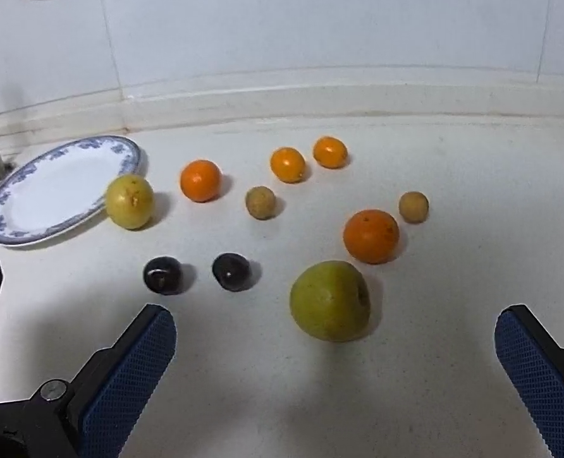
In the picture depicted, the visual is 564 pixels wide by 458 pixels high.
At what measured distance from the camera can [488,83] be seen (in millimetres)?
427

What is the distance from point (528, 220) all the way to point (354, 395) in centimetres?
22.0

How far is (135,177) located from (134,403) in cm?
27.1

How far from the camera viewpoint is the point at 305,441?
0.618ft

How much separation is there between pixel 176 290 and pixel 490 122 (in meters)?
0.415

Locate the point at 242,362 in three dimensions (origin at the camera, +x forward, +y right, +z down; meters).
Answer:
(0.232, -0.026, 0.083)

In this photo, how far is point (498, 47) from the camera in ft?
1.322

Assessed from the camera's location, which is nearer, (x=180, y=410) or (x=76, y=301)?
(x=180, y=410)

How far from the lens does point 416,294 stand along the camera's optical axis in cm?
25.5

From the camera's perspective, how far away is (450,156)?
1.257 feet

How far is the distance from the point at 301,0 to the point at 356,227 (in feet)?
0.969

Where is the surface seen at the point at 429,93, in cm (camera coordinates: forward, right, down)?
(44.2, 18.2, -16.8)

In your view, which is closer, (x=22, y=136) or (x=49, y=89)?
(x=49, y=89)

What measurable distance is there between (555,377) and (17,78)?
69.0 cm

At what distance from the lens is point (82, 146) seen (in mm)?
473

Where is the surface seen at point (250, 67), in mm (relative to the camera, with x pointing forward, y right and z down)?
(459, -44, -201)

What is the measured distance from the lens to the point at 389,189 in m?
0.351

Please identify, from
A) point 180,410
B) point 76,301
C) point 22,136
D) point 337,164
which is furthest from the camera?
point 22,136

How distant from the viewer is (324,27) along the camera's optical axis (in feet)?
1.372

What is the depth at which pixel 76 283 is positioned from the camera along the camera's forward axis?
0.295 meters

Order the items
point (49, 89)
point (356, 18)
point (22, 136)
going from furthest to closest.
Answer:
point (22, 136)
point (49, 89)
point (356, 18)

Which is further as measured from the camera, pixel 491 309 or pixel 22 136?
pixel 22 136

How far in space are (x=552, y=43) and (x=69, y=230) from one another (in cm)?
62.0
